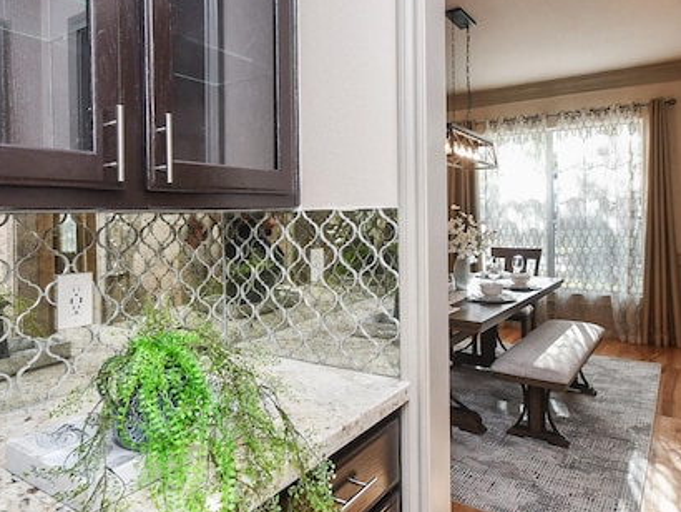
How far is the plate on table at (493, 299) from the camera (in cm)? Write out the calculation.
Edge pixels: (465, 300), (514, 298)
Actual size ≈ 32.7 cm
Size in pixels = √((514 − 465)² + (300 − 298)²) = 49 px
Focal length ≈ 530 px
Depth = focal length × actual size ÷ size in pixels = 530 × 32.7 ÷ 49 = 353.7 cm
